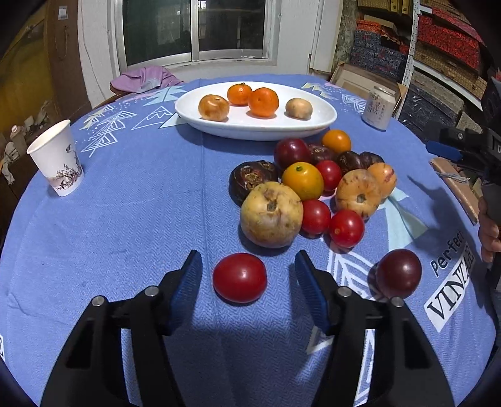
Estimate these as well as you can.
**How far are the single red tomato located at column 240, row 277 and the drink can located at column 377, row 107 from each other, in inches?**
The real-world distance between the single red tomato located at column 240, row 277 and the drink can located at column 377, row 107 is approximately 16.3 in.

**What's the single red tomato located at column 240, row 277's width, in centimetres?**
The single red tomato located at column 240, row 277 is roughly 3.2 cm across.

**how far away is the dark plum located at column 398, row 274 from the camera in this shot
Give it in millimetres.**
Along the camera's viewing axis, the dark plum located at column 398, row 274 is 95 mm out.

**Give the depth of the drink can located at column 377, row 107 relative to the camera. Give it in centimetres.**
From the viewpoint of this photo, the drink can located at column 377, row 107 is 29.2 cm away.

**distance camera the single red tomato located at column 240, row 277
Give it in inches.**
From the lens, the single red tomato located at column 240, row 277 is about 4.0 in away.

